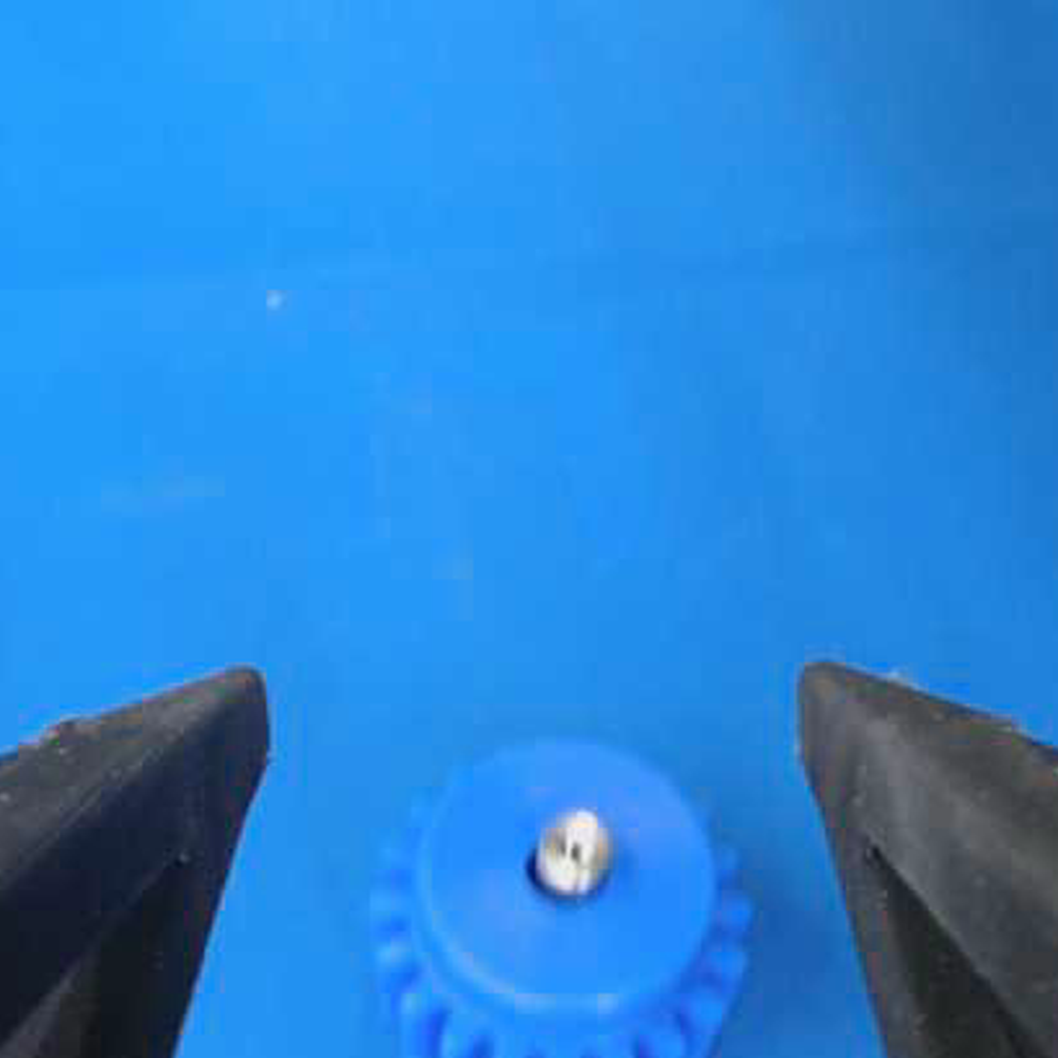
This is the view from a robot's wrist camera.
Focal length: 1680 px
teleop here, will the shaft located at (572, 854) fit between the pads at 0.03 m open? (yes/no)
yes
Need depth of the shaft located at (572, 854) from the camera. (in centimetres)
The camera is 26.9 cm from the shaft located at (572, 854).
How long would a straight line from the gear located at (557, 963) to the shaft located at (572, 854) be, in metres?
The distance is about 0.018 m.
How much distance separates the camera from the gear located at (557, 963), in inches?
10.3 in.
